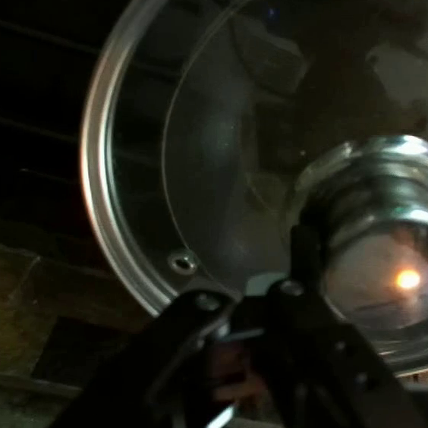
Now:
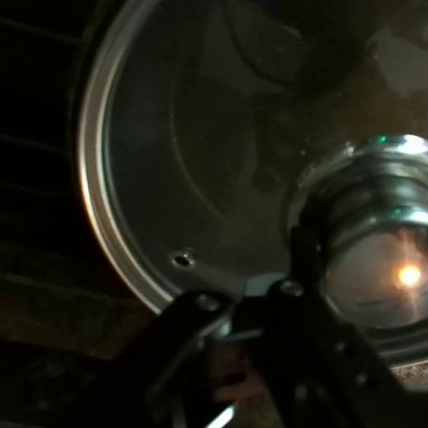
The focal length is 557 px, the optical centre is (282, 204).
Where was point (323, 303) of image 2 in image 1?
on the gripper
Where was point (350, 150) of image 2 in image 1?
moved
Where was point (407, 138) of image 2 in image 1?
moved
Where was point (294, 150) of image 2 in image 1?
moved
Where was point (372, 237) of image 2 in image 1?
moved
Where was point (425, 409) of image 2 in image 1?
on the gripper
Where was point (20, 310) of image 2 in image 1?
[95, 298]
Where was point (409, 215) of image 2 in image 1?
moved
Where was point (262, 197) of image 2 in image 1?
moved
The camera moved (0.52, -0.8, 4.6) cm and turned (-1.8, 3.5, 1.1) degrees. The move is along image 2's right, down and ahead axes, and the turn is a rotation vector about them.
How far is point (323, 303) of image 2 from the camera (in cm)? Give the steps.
Same point in image 1: it moves with the camera, so can't triangulate
Depth ~ 11.9 cm
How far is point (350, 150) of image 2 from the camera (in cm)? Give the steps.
Same point in image 1: it moved, so can't triangulate
Depth ~ 16.3 cm
